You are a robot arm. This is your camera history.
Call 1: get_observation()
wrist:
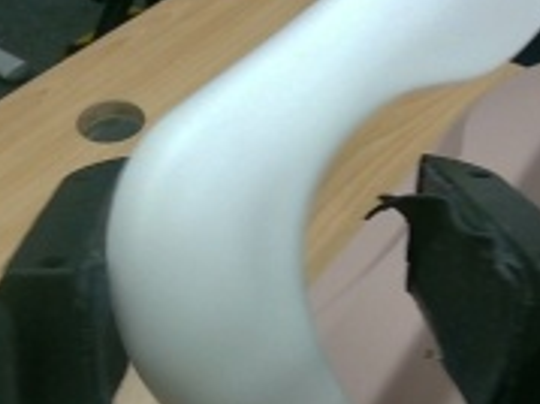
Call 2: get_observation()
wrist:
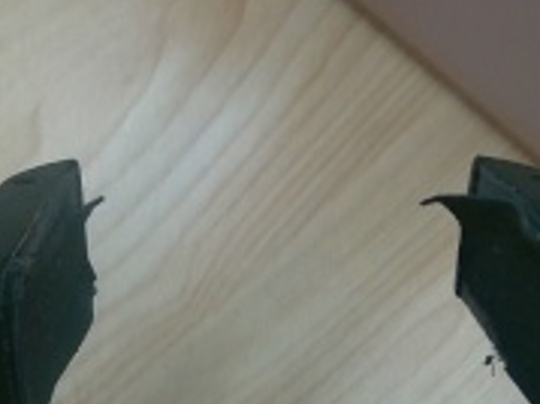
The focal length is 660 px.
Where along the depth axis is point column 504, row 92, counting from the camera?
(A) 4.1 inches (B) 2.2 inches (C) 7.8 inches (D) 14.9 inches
C
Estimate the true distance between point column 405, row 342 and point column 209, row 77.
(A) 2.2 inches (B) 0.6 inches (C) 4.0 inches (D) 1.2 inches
C
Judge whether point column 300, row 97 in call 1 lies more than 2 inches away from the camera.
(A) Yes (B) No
A
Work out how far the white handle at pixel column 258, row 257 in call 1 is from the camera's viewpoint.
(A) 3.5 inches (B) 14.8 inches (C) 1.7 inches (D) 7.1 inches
A
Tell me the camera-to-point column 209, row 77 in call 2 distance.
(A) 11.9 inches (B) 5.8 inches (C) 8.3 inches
C
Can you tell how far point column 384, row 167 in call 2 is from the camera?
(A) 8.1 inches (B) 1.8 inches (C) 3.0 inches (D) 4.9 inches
A
